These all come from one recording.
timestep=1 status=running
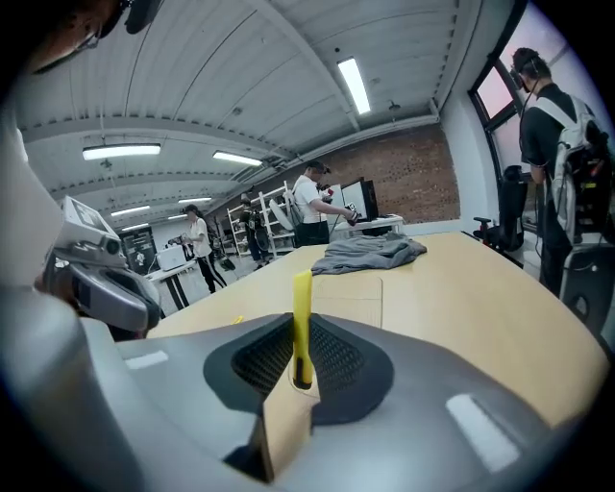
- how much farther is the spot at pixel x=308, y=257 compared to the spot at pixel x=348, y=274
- The depth offset of the spot at pixel x=308, y=257 relative to the spot at pixel x=348, y=274 is 29cm.
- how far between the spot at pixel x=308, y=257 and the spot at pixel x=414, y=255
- The straight-line distance between the spot at pixel x=308, y=257 and the spot at pixel x=414, y=255 is 49cm.
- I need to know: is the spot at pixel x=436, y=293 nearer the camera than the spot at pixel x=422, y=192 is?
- yes
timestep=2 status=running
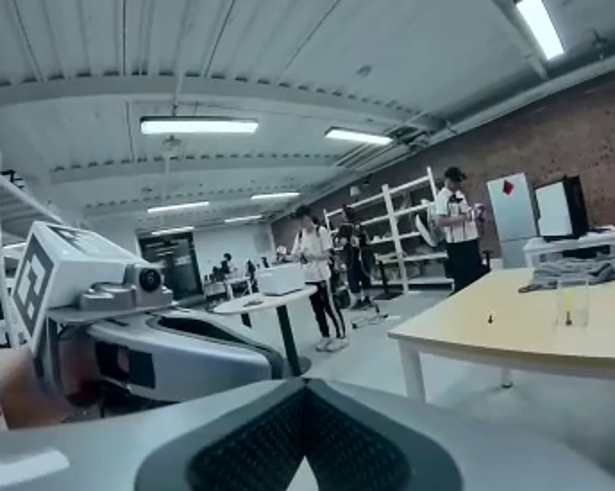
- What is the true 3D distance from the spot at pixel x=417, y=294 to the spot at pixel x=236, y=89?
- The distance of the spot at pixel x=417, y=294 from the spot at pixel x=236, y=89 is about 409cm.
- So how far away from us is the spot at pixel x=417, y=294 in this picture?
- In camera coordinates, the spot at pixel x=417, y=294 has a depth of 448cm.
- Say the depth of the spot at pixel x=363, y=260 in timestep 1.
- The spot at pixel x=363, y=260 in timestep 1 has a depth from the camera of 50cm.
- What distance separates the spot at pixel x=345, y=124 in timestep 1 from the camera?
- The photo places the spot at pixel x=345, y=124 in timestep 1 at a depth of 273cm.
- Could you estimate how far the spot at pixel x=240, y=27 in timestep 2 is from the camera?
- Relative to the camera, the spot at pixel x=240, y=27 in timestep 2 sits at a depth of 181cm.
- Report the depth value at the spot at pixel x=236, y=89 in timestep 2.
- From the lens, the spot at pixel x=236, y=89 in timestep 2 is about 249cm away.
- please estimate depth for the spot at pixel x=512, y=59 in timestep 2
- In camera coordinates, the spot at pixel x=512, y=59 in timestep 2 has a depth of 254cm.
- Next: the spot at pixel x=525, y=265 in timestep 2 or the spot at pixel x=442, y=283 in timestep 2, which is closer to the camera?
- Measured from the camera, the closer of the spot at pixel x=525, y=265 in timestep 2 and the spot at pixel x=442, y=283 in timestep 2 is the spot at pixel x=525, y=265 in timestep 2.
